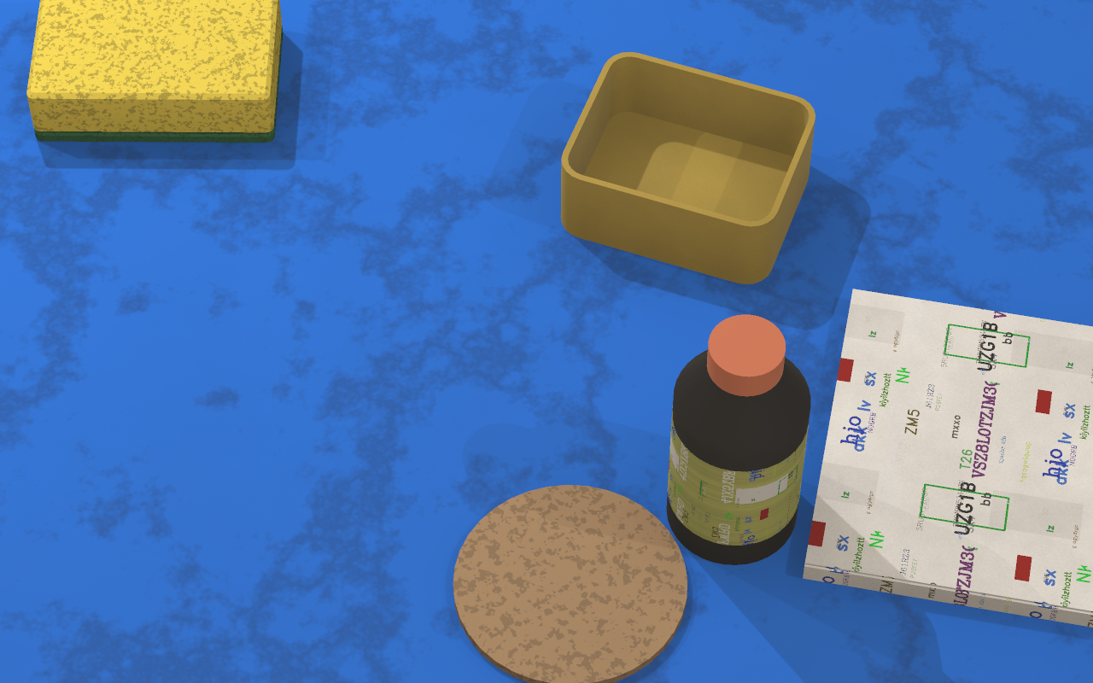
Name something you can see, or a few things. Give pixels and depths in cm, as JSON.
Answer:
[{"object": "sponge", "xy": [155, 71], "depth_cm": 135.4}, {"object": "tray", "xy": [686, 167], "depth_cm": 135.9}]

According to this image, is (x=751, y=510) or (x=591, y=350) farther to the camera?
(x=591, y=350)

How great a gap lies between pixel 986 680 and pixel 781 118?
11.21 inches

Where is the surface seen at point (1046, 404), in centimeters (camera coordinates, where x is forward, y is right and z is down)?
(127.2, 21.2, 2.7)

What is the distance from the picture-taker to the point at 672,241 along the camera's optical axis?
1.316m

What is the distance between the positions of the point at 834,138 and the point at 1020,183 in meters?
0.087

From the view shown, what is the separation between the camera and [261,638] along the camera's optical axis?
3.983 feet

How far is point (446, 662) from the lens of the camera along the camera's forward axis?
120.8cm

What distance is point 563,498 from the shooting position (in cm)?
125.0

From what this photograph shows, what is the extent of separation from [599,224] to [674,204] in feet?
0.141

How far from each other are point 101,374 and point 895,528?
0.347 m

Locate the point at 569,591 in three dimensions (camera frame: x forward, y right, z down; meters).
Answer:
(1.223, 0.010, 0.102)

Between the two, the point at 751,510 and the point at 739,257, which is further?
the point at 739,257

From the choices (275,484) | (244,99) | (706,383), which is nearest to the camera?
(706,383)

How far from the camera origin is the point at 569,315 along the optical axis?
1312mm

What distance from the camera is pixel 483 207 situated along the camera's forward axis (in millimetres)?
1348

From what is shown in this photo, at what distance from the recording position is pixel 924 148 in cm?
137.0

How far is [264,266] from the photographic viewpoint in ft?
4.357
